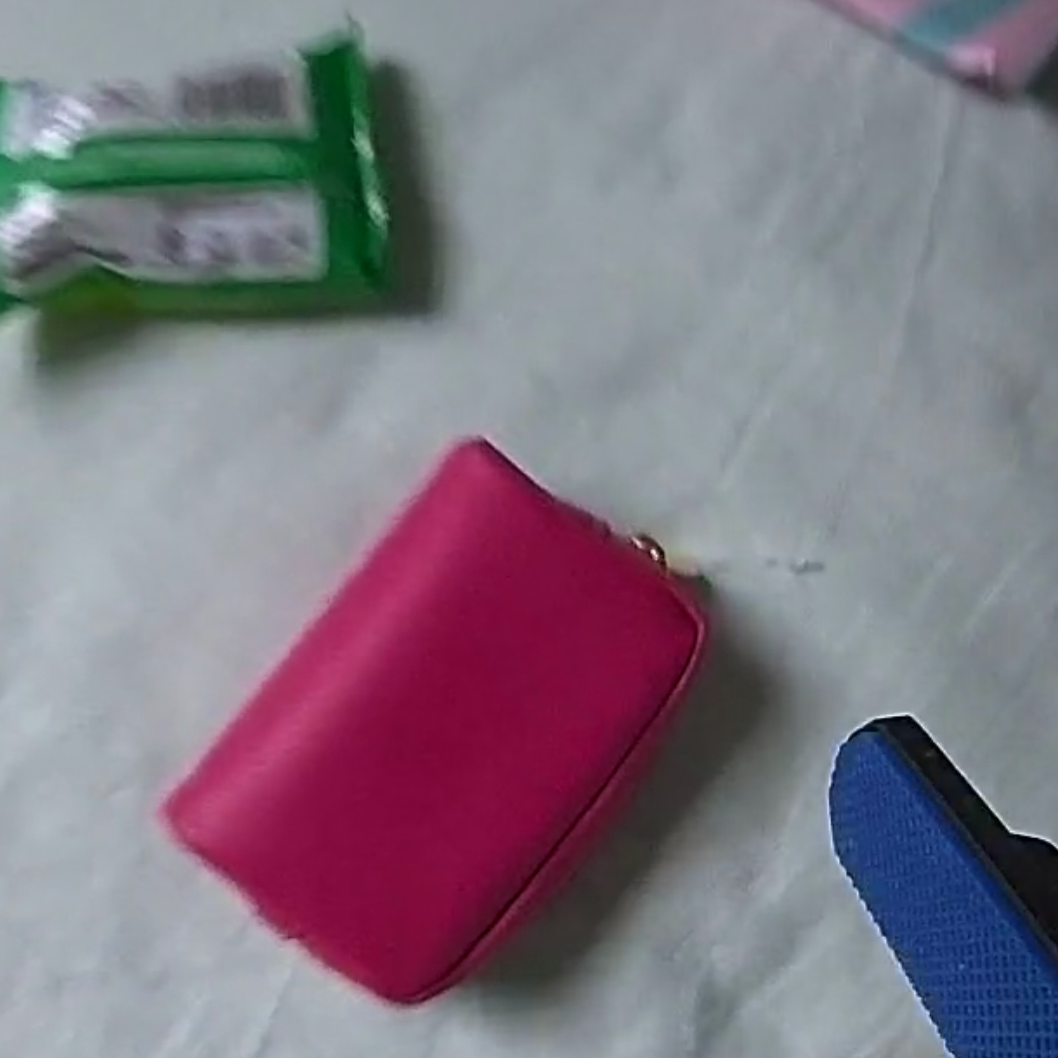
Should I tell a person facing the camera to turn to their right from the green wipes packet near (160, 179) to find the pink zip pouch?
no
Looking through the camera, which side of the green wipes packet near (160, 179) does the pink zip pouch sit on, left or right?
right
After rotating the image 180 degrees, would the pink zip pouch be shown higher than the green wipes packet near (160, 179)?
yes
